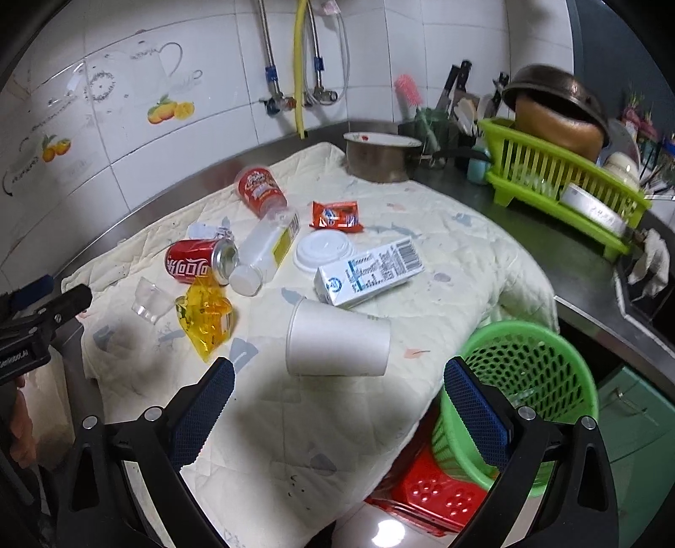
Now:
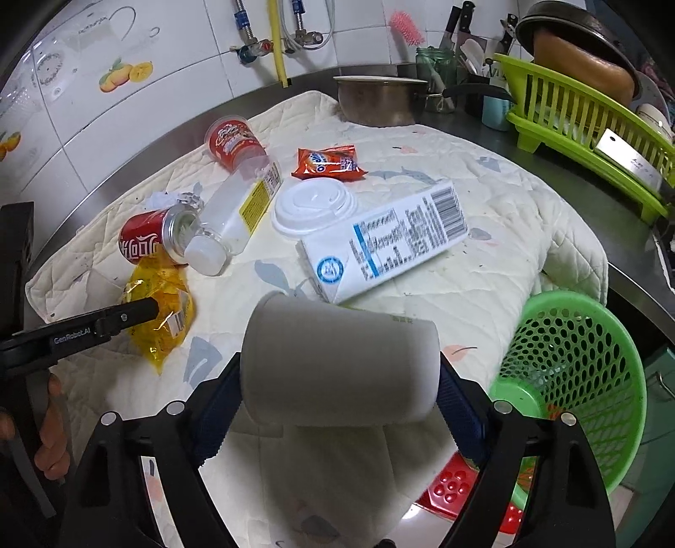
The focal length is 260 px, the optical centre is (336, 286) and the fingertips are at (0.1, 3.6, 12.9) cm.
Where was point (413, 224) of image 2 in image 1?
[384, 261]
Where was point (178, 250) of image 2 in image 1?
[222, 274]
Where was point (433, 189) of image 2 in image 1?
[400, 240]
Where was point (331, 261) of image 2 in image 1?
[334, 280]
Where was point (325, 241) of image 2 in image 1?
[331, 269]
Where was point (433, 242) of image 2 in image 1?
[397, 272]
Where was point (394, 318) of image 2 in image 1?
[368, 316]
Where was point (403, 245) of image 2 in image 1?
[377, 273]
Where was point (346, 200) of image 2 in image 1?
[348, 249]
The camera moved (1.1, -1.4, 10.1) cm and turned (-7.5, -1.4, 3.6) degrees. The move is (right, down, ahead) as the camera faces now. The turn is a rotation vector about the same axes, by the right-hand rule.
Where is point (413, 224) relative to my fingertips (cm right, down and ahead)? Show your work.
In image 1: (384, 261)
Lens distortion: too large to triangulate
Estimated depth ≈ 15.1 cm
Right of the camera ≈ 4.7 cm
Down from the camera ≈ -3.8 cm
From the fingertips = (right, down, depth) - fingertips = (4.7, -3.8, 15.1) - (0.1, 3.6, 12.9) = (4.6, -7.4, 2.2) cm
Is that point where the fingertips would close? no
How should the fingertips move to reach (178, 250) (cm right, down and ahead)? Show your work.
In image 1: (222, 274)
Lens distortion: too large to triangulate
Estimated depth ≈ 22.0 cm
Right of the camera ≈ -15.5 cm
Down from the camera ≈ -3.6 cm
From the fingertips = (right, down, depth) - fingertips = (-15.5, -3.6, 22.0) - (0.1, 3.6, 12.9) = (-15.6, -7.2, 9.1) cm
Is that point where the fingertips would close? no
